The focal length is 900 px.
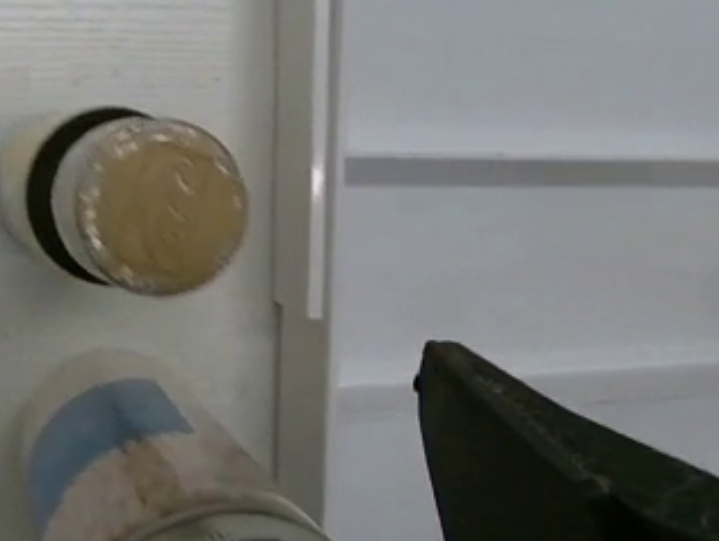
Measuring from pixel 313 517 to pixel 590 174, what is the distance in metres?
0.160

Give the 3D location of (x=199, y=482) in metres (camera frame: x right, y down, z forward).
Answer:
(-0.031, 0.041, 0.169)

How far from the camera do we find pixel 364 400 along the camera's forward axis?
12.34 inches

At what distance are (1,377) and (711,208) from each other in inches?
10.62

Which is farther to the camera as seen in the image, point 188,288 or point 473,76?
point 473,76

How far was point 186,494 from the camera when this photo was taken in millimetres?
165

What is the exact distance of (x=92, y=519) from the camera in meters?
0.170

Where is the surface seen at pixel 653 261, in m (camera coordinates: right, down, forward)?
(0.108, -0.004, 0.360)

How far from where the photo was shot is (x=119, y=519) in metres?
0.163

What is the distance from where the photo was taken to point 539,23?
32.6 centimetres

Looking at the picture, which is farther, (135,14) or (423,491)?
(423,491)

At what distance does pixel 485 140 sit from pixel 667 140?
78 millimetres

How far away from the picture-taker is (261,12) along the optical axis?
0.291 metres

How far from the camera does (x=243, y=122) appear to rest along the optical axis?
0.293 m

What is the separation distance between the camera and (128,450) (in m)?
0.191

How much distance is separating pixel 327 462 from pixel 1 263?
0.385ft

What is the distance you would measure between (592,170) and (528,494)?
25.6cm

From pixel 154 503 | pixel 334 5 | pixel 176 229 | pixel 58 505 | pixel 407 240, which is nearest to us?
pixel 176 229

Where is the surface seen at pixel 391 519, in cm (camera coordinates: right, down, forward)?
(1.0, 8.8, 32.6)

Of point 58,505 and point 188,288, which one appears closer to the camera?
point 188,288

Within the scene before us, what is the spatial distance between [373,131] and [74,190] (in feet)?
0.593

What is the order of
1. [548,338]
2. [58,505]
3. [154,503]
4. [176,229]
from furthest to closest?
1. [548,338]
2. [58,505]
3. [154,503]
4. [176,229]

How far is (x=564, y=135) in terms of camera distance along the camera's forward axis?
1.103 feet
